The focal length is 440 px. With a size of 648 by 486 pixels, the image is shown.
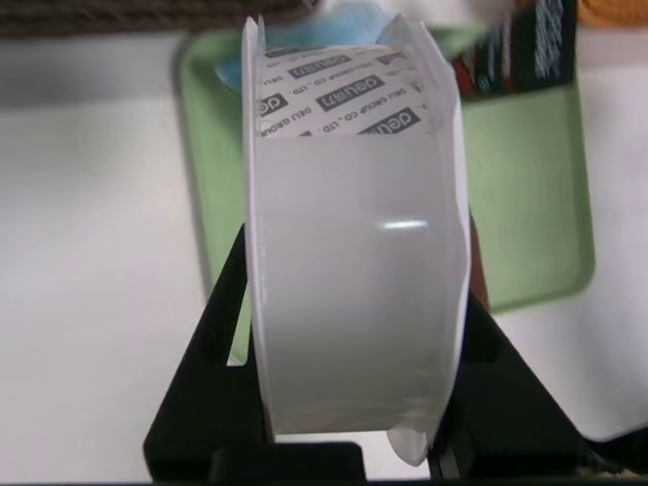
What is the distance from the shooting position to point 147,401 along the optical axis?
0.335m

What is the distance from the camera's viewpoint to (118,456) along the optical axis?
32.9 centimetres

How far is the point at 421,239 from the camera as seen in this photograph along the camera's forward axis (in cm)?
7.3

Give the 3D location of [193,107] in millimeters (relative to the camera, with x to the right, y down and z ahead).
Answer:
(-103, -106, 338)

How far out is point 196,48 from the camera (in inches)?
13.14

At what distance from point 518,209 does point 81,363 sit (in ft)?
1.347

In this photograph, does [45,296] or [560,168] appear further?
[560,168]

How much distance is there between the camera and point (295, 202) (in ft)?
0.237

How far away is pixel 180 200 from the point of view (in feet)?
1.114

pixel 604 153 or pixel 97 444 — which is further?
pixel 604 153

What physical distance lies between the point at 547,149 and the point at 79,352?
0.461 meters

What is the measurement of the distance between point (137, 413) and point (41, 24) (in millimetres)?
272

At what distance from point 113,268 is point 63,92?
5.32 inches

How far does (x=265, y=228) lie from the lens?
71 mm

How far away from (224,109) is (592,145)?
37.9 centimetres

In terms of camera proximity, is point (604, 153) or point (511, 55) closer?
point (511, 55)

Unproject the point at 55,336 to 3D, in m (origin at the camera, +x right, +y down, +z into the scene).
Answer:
(-0.199, 0.069, 0.312)

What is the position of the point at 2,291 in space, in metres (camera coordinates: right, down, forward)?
(-0.232, 0.035, 0.299)

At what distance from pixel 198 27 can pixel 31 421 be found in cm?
29.9

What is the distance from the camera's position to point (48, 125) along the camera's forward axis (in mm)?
306

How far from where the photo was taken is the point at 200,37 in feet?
1.093
